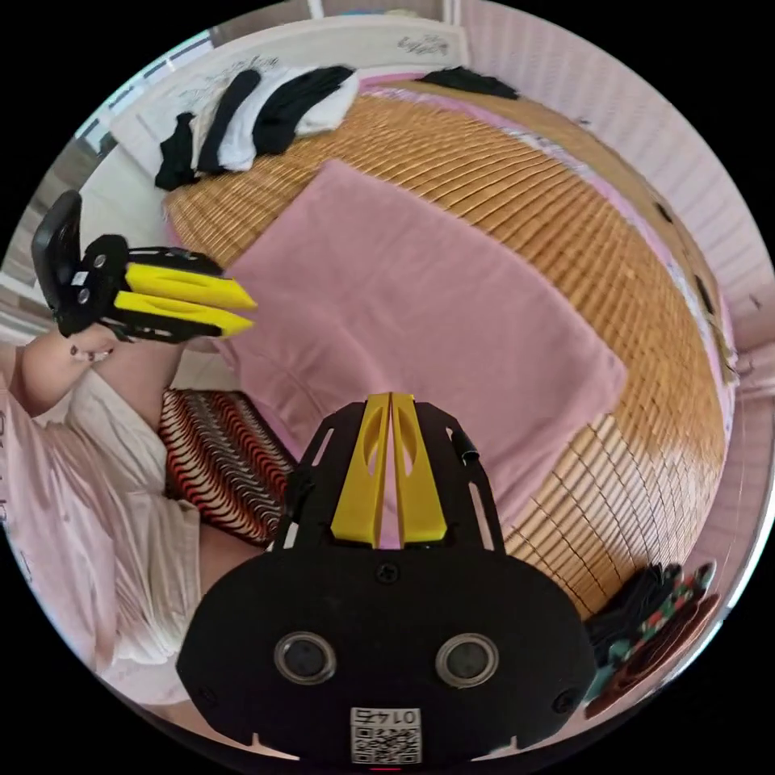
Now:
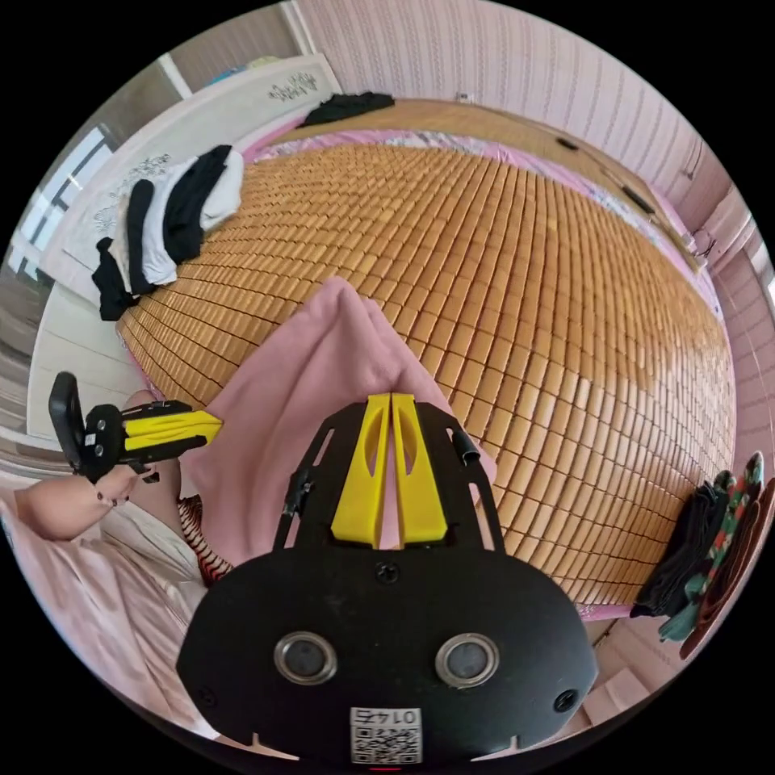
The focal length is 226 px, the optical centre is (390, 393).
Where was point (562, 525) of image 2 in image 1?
[546, 538]
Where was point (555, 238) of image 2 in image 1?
[629, 287]
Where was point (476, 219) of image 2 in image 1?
[569, 235]
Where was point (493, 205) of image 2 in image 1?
[587, 230]
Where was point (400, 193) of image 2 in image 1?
[507, 178]
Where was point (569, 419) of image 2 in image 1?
[588, 444]
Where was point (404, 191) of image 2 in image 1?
[511, 179]
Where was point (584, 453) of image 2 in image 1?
[588, 480]
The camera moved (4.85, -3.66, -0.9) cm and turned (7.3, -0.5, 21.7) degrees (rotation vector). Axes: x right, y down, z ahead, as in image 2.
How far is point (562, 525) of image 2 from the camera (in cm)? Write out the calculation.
In image 1: (546, 538)
Lens distortion: too large to triangulate
Depth ≈ 19.2 cm
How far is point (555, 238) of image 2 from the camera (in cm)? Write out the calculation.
In image 1: (629, 287)
Lens distortion: too large to triangulate
Depth ≈ 27.7 cm
